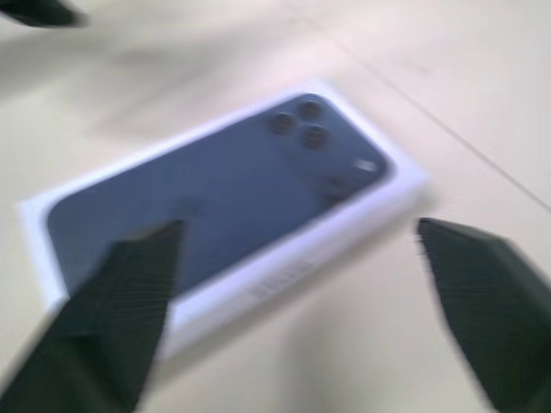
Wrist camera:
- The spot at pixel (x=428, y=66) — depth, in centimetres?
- 25.6 cm
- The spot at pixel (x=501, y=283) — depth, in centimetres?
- 6.7 cm
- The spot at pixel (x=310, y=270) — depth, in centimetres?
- 16.1 cm
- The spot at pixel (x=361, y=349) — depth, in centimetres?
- 14.1 cm
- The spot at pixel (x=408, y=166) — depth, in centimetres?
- 19.5 cm
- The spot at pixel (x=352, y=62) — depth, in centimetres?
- 26.1 cm
